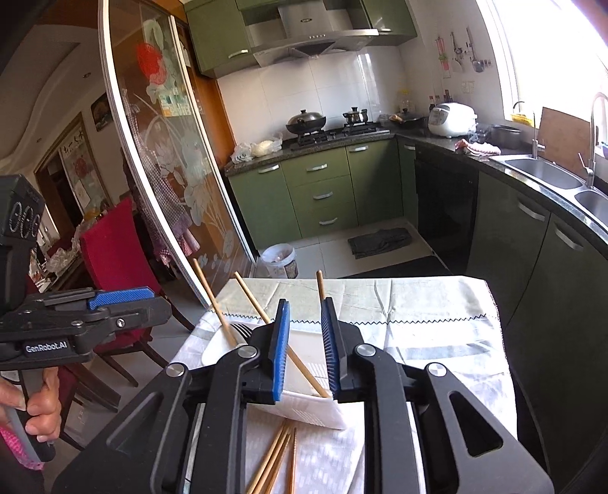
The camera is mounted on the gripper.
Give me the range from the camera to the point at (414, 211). Close to 1583 millimetres.
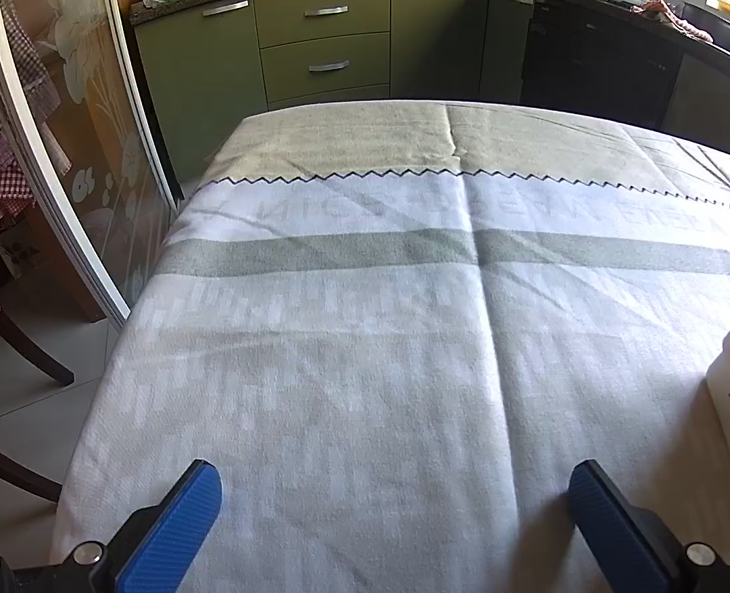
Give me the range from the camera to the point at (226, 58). Close to 1211 millimetres.
